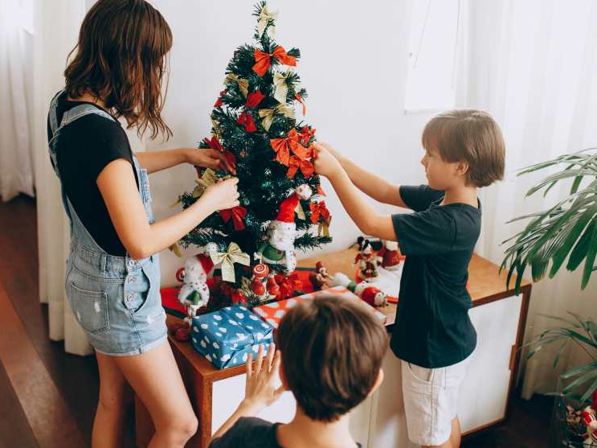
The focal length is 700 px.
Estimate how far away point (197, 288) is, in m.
1.99
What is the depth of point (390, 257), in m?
2.44
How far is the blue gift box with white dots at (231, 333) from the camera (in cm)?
186.1
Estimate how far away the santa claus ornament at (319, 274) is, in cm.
230.3
